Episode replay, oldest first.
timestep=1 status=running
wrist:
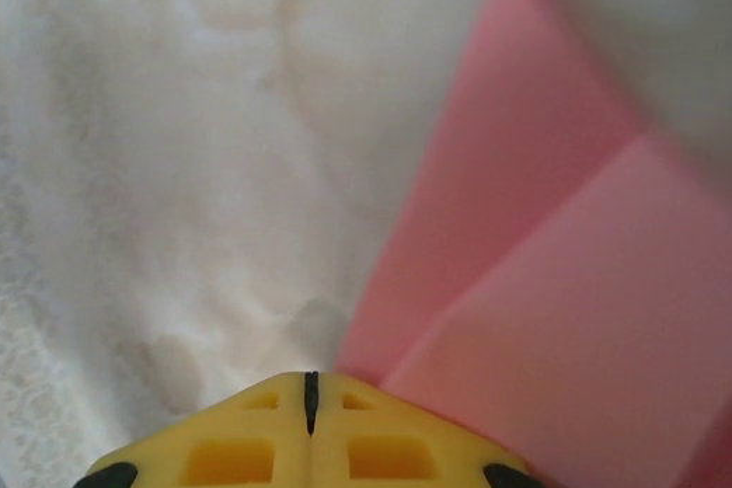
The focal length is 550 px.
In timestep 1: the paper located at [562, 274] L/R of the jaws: right
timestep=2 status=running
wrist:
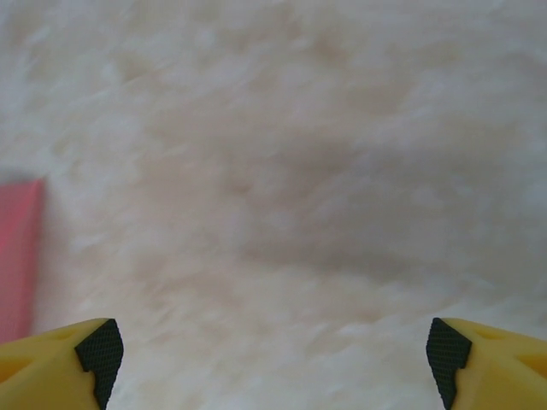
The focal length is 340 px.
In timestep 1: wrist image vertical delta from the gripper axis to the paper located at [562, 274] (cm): up: 3.9
